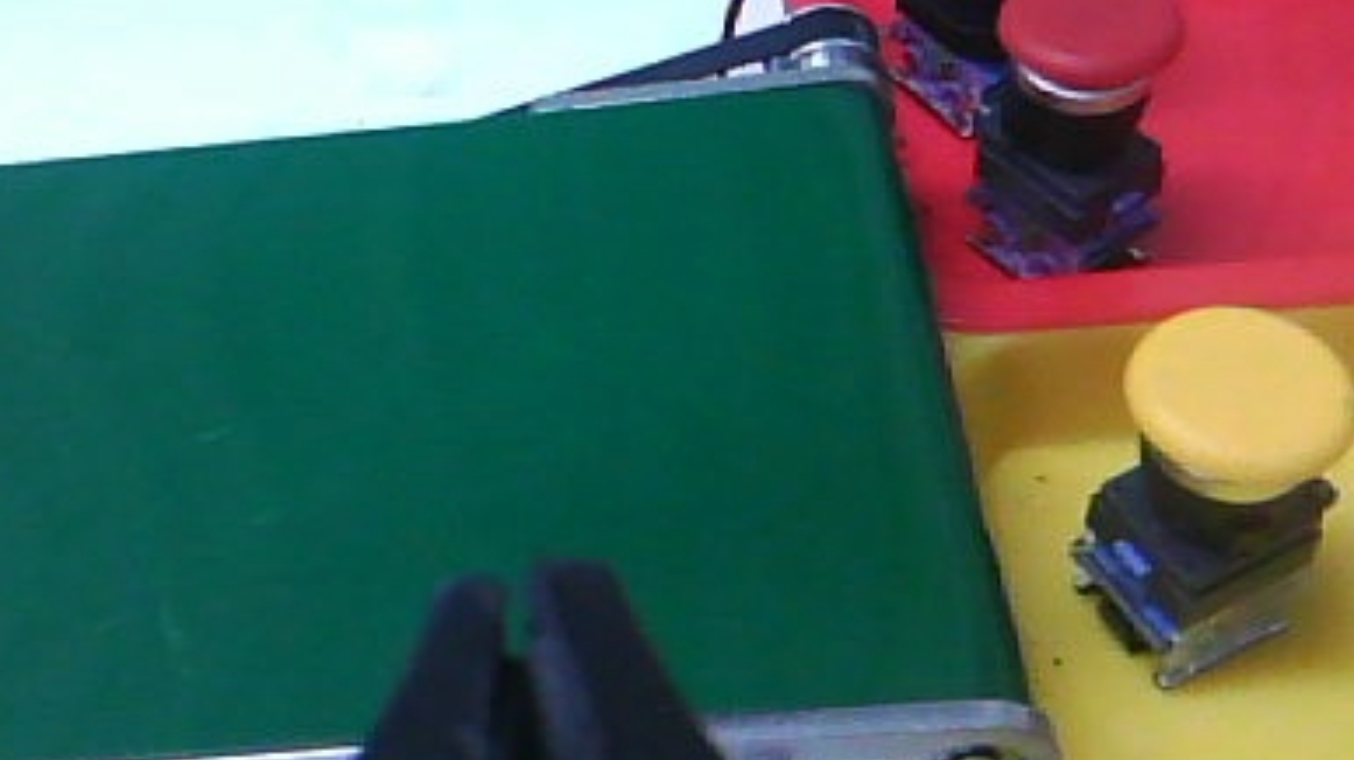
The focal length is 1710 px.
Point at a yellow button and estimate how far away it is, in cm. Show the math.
Pixel: (1243, 401)
Endpoints: (1165, 322), (1316, 474)
Span in pixels = √((1316 − 1165)² + (474 − 322)²) = 214 px
Actual span ≈ 3.6 cm
Depth = focal length × actual span ÷ span in pixels = 1710 × 3.6 ÷ 214 = 28.8 cm
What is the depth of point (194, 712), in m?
0.294
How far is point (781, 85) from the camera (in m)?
0.375
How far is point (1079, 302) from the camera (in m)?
0.371
